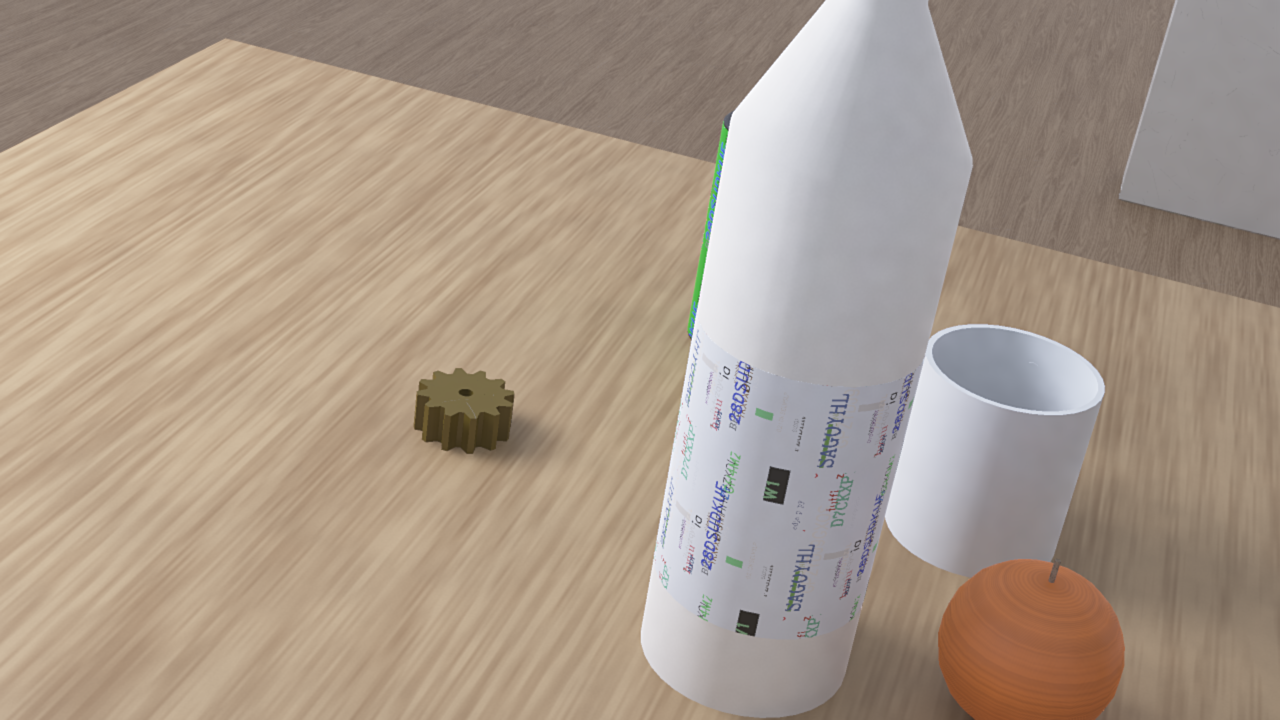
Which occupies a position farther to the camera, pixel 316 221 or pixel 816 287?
pixel 316 221

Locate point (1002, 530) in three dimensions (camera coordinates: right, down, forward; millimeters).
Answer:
(166, 78, 788)

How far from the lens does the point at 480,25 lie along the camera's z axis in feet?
11.794

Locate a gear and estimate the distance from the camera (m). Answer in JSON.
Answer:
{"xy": [463, 410], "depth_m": 0.829}

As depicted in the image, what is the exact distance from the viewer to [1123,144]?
11.504ft

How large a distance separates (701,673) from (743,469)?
0.321 feet

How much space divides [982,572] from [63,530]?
0.388 metres

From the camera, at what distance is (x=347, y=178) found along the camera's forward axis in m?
1.094

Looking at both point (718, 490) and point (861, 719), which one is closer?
point (718, 490)

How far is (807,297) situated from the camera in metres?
0.603

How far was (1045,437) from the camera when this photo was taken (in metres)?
0.765

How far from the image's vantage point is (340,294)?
0.957 metres

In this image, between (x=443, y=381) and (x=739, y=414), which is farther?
(x=443, y=381)

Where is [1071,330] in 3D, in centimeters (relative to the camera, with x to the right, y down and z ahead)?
(26.2, -1.8, 104.8)

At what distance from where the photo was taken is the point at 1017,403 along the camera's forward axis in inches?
33.17

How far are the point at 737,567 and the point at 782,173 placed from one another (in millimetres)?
161

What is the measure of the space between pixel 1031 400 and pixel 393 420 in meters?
0.312

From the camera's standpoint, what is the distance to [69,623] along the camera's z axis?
68.5 cm
